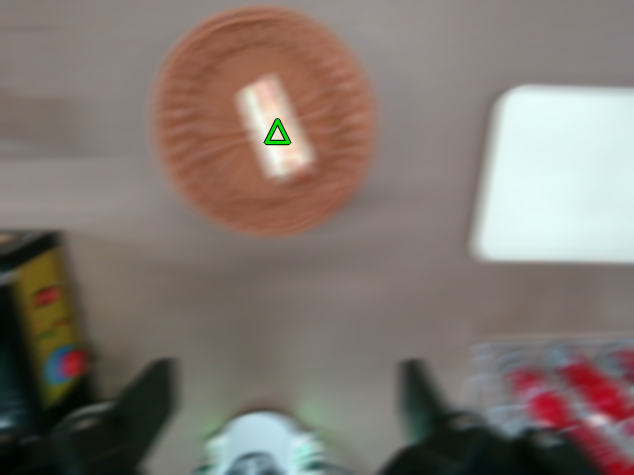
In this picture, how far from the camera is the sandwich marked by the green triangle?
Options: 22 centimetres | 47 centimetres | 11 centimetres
47 centimetres
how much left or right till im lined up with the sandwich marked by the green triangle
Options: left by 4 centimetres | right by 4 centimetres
left by 4 centimetres
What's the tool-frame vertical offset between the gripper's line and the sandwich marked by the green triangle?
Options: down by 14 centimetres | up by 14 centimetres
up by 14 centimetres
